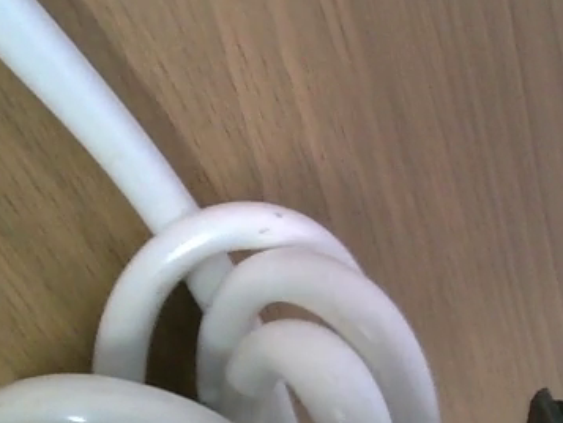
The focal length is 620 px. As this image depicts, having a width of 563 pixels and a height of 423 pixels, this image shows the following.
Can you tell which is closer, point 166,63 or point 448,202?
point 166,63

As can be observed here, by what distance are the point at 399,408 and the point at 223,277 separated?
3.0cm

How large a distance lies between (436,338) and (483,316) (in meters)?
0.015

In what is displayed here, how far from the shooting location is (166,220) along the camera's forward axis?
0.087m

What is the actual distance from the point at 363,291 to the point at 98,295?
0.125 ft

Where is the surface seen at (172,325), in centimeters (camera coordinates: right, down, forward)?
(-1.6, 1.7, 9.5)

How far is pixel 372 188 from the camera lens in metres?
0.112

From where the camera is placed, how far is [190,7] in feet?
0.287

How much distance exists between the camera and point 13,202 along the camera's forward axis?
0.083 meters

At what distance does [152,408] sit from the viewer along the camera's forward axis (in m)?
0.074

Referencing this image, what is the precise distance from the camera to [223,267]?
0.090 meters

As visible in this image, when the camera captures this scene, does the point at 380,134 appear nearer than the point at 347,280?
No

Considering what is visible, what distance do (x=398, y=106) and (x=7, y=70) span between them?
0.205ft

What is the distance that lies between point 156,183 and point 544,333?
117 millimetres

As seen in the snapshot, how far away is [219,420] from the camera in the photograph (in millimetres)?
77

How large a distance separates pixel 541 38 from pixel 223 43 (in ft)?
0.241

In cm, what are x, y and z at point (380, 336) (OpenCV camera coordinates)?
(1.3, 1.6, 7.7)

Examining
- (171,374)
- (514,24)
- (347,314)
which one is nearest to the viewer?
(347,314)

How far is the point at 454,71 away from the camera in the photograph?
0.116 meters

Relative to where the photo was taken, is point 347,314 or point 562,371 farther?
point 562,371

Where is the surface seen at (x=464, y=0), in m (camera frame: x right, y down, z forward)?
(0.034, -0.039, 0.112)

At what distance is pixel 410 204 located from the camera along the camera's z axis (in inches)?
4.66

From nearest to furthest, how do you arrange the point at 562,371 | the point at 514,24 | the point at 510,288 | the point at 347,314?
the point at 347,314 < the point at 514,24 < the point at 510,288 < the point at 562,371
